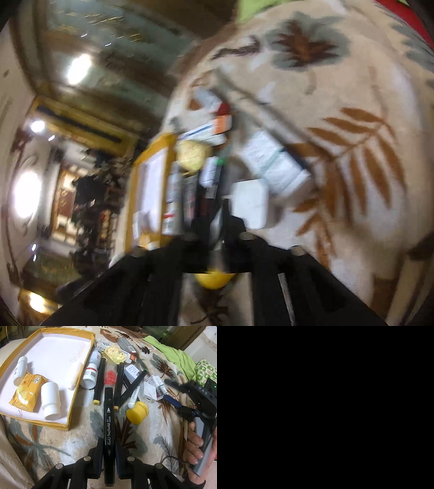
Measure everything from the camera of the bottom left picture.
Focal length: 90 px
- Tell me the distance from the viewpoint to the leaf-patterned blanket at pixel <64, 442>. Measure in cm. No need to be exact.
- Somewhere near 14 centimetres.
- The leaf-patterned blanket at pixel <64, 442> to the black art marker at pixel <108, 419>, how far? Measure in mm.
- It's about 87 millimetres.
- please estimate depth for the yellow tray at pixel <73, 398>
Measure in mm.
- Close to 133 millimetres.
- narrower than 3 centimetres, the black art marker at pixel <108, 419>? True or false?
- True
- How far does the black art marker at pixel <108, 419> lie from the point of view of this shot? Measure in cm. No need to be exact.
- It's about 12 centimetres away.
